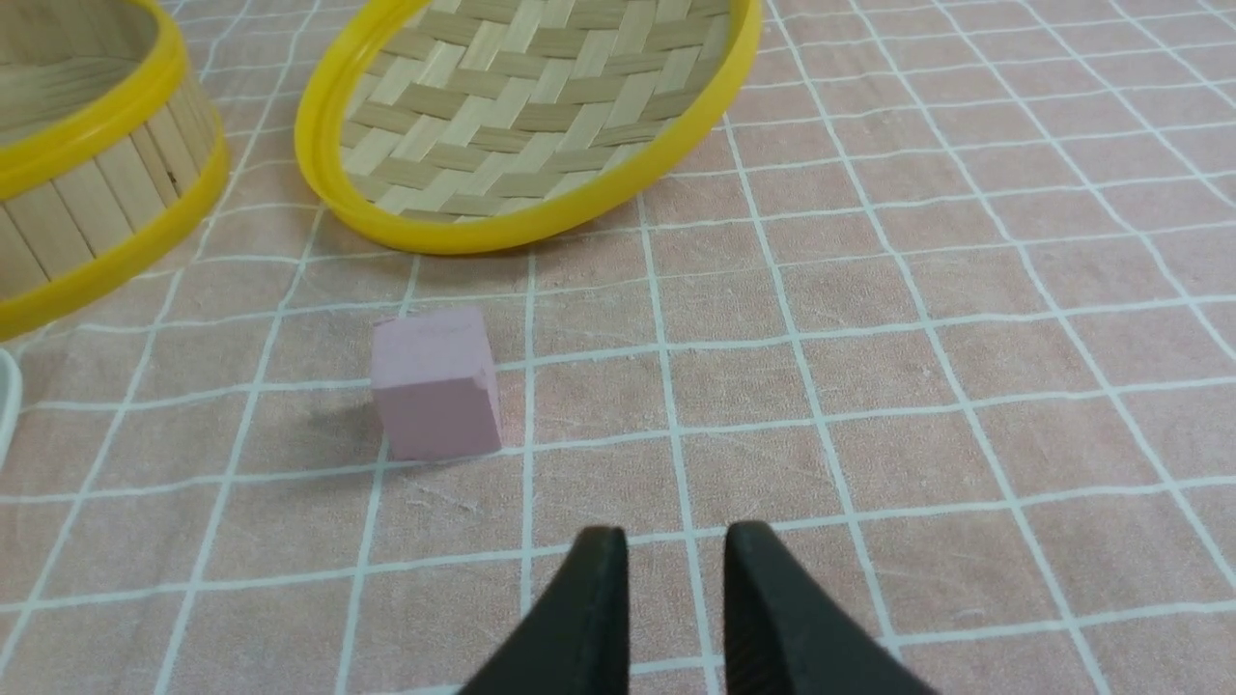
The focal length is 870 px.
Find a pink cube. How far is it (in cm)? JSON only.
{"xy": [435, 375], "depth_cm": 26.2}
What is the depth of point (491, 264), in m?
0.360
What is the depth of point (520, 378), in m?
0.309
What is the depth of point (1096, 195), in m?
0.369
